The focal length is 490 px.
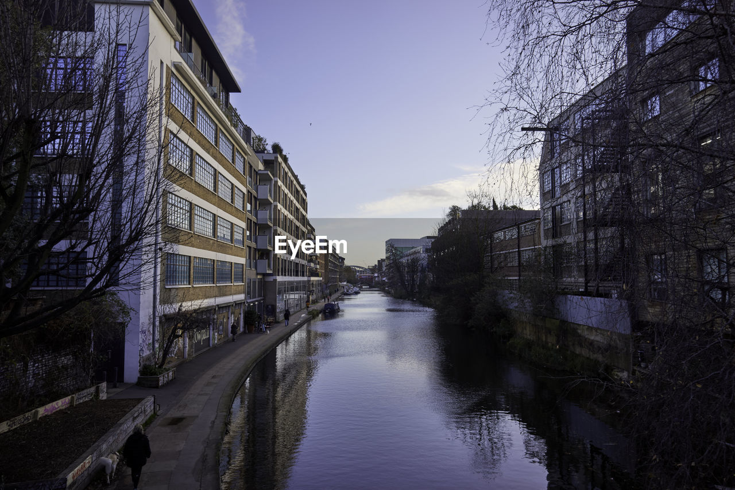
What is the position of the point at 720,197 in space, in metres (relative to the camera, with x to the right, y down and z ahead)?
(3.50, -0.47, 4.89)

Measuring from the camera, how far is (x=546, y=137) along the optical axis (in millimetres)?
6180

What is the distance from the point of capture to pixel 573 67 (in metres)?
5.57

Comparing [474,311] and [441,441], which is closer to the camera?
[441,441]

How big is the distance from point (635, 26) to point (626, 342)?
684 inches

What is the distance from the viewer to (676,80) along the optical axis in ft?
16.9

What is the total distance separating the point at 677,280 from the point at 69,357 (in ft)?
52.9

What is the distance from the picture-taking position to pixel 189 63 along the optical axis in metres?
25.0

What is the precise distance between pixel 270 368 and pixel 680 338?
22.2 m

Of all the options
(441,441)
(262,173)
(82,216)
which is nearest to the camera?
(82,216)

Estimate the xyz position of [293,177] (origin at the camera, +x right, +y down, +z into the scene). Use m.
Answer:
(-8.93, -8.24, 59.78)

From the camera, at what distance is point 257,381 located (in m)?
21.6

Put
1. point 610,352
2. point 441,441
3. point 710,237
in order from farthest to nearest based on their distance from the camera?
point 610,352 > point 441,441 > point 710,237

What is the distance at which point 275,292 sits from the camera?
156ft

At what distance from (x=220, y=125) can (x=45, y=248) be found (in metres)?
24.3

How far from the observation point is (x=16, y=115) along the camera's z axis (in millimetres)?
7359

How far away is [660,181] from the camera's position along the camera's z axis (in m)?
5.33

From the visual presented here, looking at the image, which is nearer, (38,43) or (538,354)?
(38,43)

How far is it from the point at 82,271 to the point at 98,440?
8926 millimetres

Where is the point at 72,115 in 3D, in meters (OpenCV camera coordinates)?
(-5.28, -2.33, 8.83)

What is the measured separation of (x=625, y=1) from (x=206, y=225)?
2519 cm

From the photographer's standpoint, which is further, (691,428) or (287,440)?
(287,440)

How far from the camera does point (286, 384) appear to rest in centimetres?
2111
